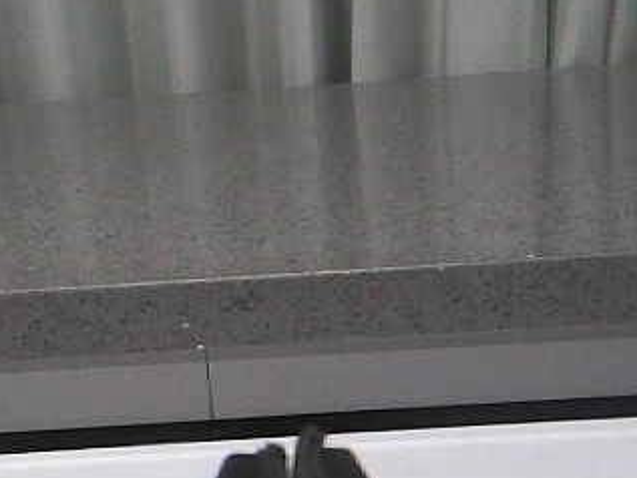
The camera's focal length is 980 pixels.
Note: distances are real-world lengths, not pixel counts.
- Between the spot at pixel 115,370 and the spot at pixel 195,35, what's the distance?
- about 66.8 centimetres
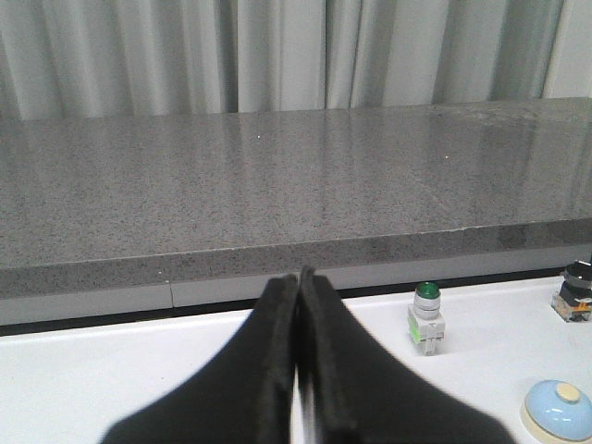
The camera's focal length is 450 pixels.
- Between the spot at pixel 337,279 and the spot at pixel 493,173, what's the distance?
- about 34.2 centimetres
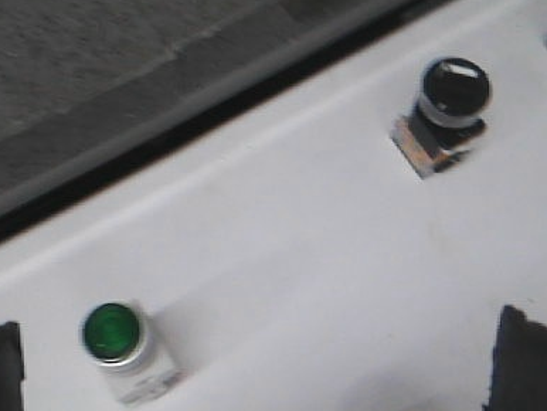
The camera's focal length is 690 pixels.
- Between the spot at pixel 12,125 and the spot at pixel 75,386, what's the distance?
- about 13.1 centimetres
